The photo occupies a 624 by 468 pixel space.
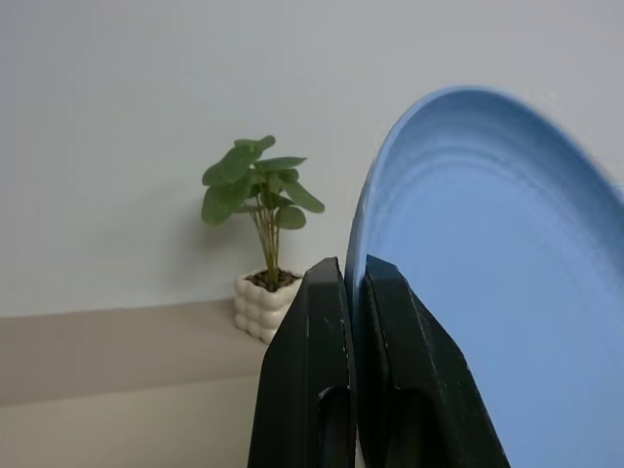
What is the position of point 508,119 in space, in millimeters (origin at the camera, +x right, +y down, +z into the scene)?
(89, -52, 171)

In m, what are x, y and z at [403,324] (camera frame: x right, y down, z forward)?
(0.017, 0.016, 0.069)

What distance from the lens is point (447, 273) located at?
0.455 feet

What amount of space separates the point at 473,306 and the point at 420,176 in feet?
0.169

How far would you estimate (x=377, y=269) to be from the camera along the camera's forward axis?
0.082 meters

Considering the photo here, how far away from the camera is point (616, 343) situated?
18.0 centimetres

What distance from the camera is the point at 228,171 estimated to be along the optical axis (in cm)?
47.1

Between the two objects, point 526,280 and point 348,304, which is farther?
point 526,280

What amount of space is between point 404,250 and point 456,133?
2.42 inches

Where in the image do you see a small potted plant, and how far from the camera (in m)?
(257, 196), 0.518 m

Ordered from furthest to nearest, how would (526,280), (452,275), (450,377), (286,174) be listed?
(286,174)
(526,280)
(452,275)
(450,377)

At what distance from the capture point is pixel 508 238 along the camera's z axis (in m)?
0.169

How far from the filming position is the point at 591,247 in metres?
0.194

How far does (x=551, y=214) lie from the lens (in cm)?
18.9

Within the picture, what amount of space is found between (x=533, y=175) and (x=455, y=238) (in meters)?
0.072

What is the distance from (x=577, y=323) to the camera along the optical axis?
17.5 cm

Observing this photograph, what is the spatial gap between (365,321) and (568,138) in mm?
174

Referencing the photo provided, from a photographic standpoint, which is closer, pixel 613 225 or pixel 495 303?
pixel 495 303
